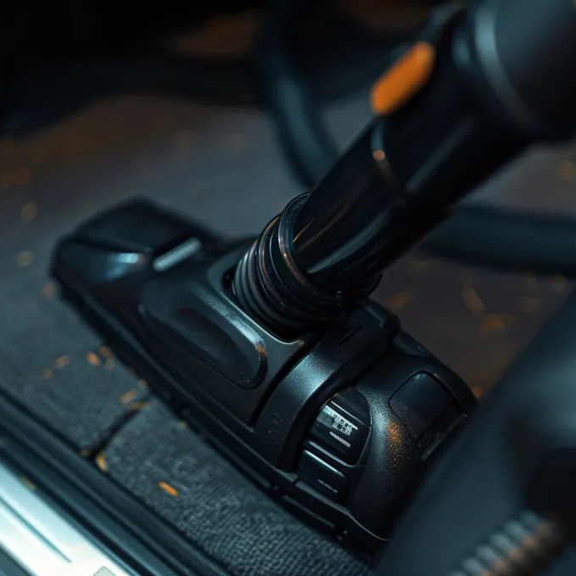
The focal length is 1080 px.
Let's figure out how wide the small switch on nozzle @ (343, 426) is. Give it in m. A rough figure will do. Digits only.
0.03
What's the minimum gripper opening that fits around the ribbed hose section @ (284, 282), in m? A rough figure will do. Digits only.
0.05
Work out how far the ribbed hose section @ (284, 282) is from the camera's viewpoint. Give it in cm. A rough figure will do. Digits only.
52
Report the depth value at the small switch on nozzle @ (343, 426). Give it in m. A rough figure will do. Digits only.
0.54
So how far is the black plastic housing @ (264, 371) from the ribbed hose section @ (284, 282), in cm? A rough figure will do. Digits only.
6
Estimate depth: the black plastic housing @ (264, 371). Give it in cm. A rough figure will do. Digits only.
55
